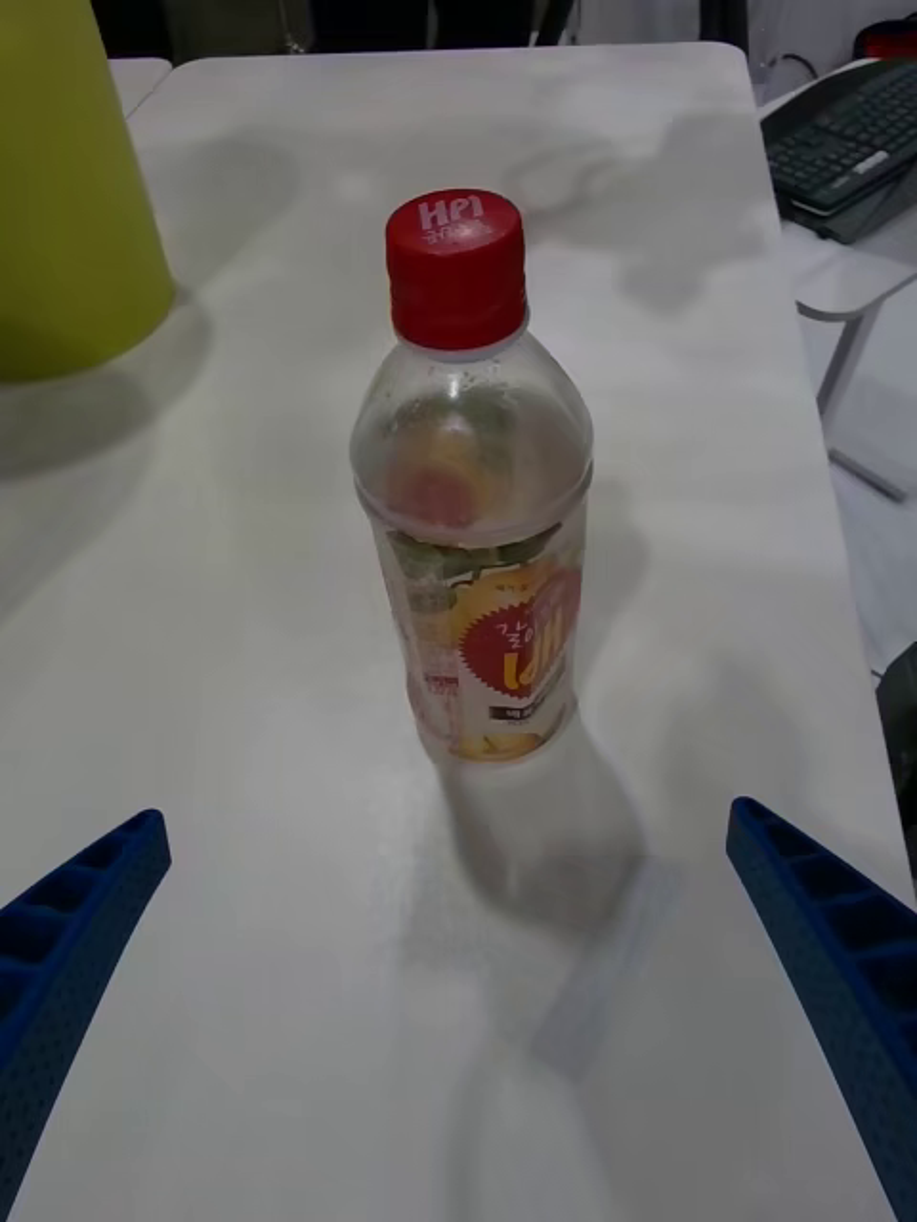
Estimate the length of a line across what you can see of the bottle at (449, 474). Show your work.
Actual span ≈ 6.4 cm
Endpoints: (354, 474), (591, 474)
Apparent span = 591 - 354 = 237 px
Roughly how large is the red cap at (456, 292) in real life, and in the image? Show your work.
Actual span ≈ 3.5 cm
Endpoints: (451, 189), (460, 350)
Apparent span = √((460 - 451)² + (350 - 189)²) = 161 px
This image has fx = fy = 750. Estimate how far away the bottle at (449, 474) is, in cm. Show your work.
Depth = focal length × actual span / apparent span = 750 × 6.4 / 237 = 20.3 cm
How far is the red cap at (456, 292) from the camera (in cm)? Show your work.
Depth = focal length × actual span / apparent span = 750 × 3.5 / 161 = 16.3 cm
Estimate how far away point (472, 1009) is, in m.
0.257
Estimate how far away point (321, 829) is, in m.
0.297
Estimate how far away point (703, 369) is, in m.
0.445
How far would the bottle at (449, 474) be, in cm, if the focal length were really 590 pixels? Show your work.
Depth = focal length × actual span / apparent span = 590 × 6.4 / 237 = 15.9 cm
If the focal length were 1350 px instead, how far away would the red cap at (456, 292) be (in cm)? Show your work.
Depth = focal length × actual span / apparent span = 1350 × 3.5 / 161 = 29.3 cm
